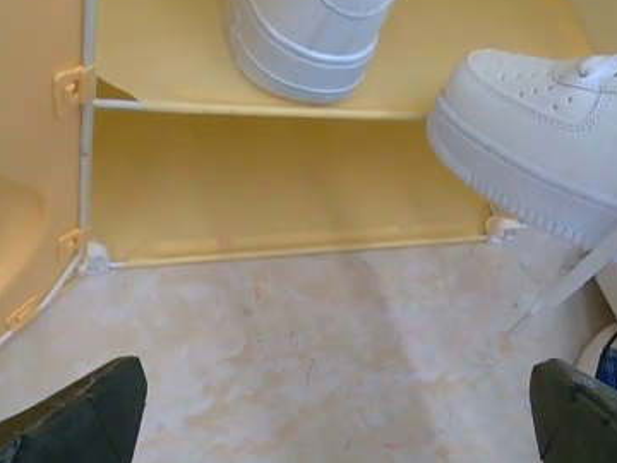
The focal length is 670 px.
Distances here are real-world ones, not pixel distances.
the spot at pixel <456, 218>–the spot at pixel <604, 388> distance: 45.5 centimeters
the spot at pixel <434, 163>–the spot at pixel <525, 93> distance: 28.8 centimeters
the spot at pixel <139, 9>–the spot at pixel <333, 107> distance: 11.0 centimeters
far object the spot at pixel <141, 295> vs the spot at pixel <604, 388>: the spot at pixel <141, 295>
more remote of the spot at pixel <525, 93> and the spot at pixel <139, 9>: the spot at pixel <139, 9>
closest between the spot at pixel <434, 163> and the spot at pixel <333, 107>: the spot at pixel <333, 107>
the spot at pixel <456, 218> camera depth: 56.6 centimeters
